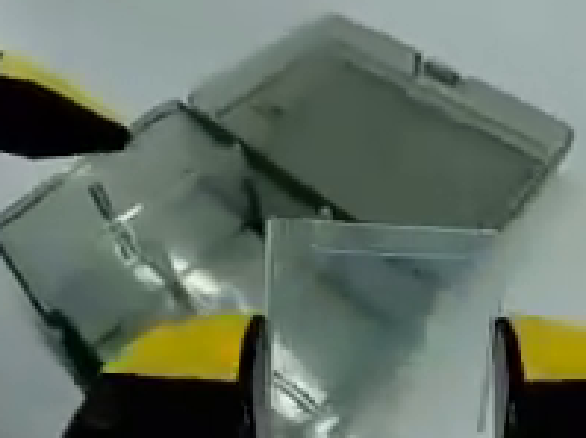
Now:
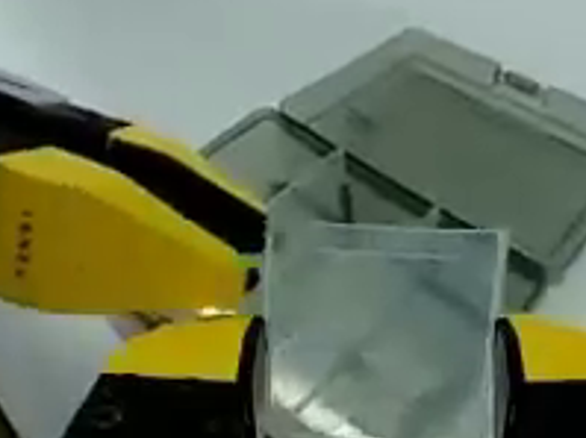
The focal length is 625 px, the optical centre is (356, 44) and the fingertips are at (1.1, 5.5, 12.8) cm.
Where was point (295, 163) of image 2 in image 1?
[202, 156]
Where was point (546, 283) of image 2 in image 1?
[449, 280]
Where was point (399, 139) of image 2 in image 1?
[310, 131]
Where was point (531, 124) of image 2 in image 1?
[450, 116]
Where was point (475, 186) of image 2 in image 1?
[385, 180]
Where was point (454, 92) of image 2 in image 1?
[375, 80]
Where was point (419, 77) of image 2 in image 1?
[340, 64]
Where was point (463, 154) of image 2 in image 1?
[378, 146]
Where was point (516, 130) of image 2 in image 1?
[435, 121]
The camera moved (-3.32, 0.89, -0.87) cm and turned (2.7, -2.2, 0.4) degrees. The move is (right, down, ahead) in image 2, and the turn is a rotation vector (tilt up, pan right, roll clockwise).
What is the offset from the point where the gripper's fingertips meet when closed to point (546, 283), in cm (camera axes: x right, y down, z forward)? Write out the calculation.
Same point in image 1: (449, 280)
Lens distortion: too large to triangulate
Depth by eye ≈ 21.8 cm
Right of the camera ≈ 7.2 cm
Down from the camera ≈ 9.2 cm
Offset = (right, down, depth) − fingertips = (7.2, 9.2, 21.8) − (1.1, 5.5, 12.8) = (6.1, 3.7, 9.0) cm
Would the fingertips close on that exact spot? no
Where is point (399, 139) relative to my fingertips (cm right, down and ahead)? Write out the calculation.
Same point in image 1: (310, 131)
Lens distortion: small
With the camera's turn undone = (310, 131) rotated by (-2.7, 2.2, -0.4) degrees = (335, 161)
Shift in x = 335 − 399 = -64 px
Pixels from centre = 335 − 356 = -21 px
Depth = (focal length × move right − pixels from centre × move ahead) ÷ shift = (625 × (-3.32) − (-21) × (-0.87)) ÷ (-64) = (-2075 − 18.27) ÷ (-64) = -2093.27 ÷ (-64) = 32.7 cm
Right of the camera = (x − centre x) × depth ÷ focal length = (399 − 356) × 32.7 ÷ 625 = 2.2 cm
Down from the camera = (y − centre y) × depth ÷ focal length = (139 − 44) × 32.7 ÷ 625 = 5.0 cm
Offset = (right, down, depth) − fingertips = (2.2, 5.0, 32.7) − (1.1, 5.5, 12.8) = (1.1, -0.5, 19.9) cm
Would the fingertips close on that exact spot? no
